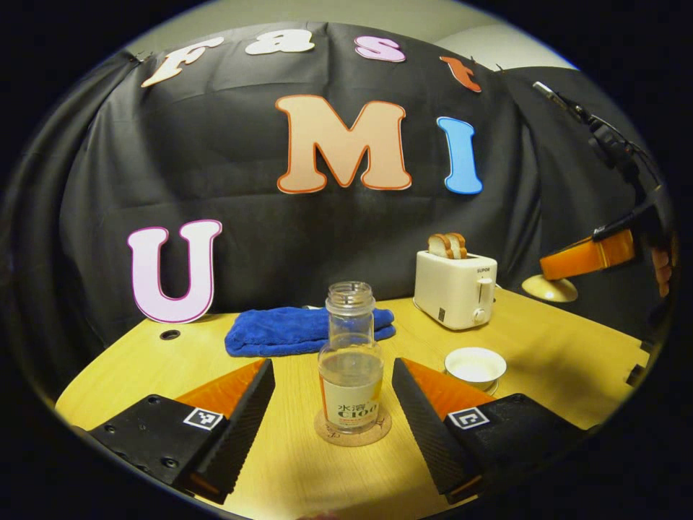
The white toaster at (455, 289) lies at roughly 16.0 inches from the camera.
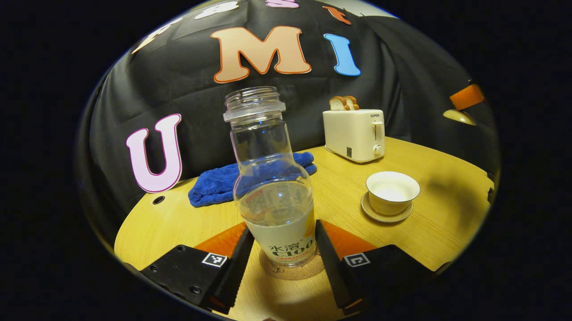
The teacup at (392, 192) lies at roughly 6.6 inches from the camera.
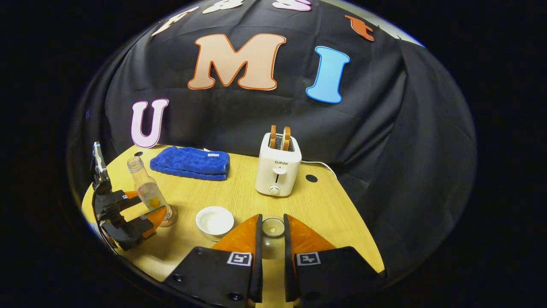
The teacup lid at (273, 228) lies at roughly 4.8 inches from the camera.
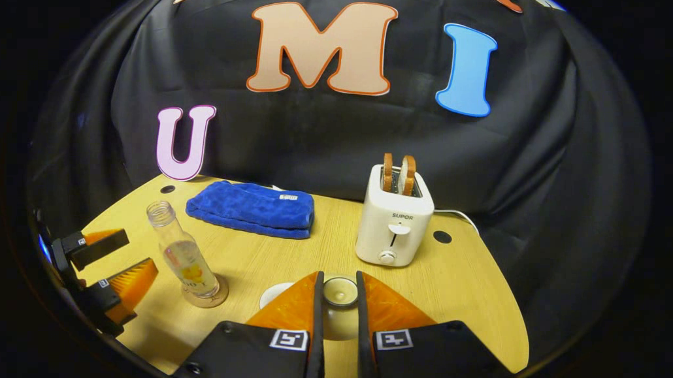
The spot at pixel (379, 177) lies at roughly 17.1 inches from the camera.
